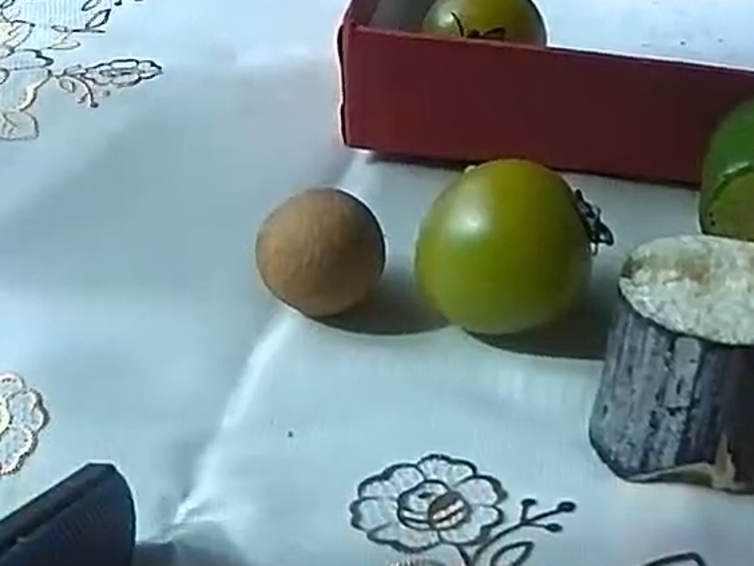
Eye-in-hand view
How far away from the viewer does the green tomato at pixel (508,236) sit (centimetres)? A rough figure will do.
18 cm
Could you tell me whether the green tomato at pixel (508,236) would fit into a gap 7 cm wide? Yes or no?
yes
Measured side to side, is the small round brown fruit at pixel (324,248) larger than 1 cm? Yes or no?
yes
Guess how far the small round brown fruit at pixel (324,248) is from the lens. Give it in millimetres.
191 mm
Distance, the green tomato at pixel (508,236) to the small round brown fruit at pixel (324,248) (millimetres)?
36 mm
